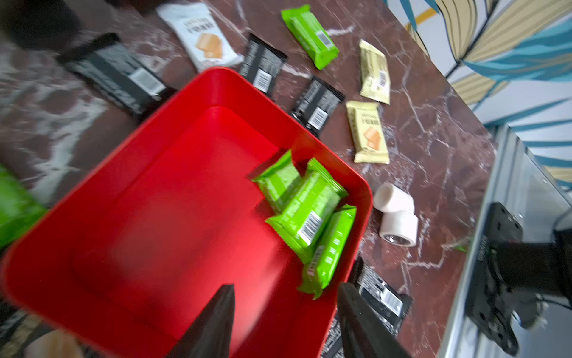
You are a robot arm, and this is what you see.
tool tip to the storage box at (x=186, y=201) along axis = 9.3 cm.
L/R offset to the storage box at (x=186, y=201) = Left 9.1 cm.
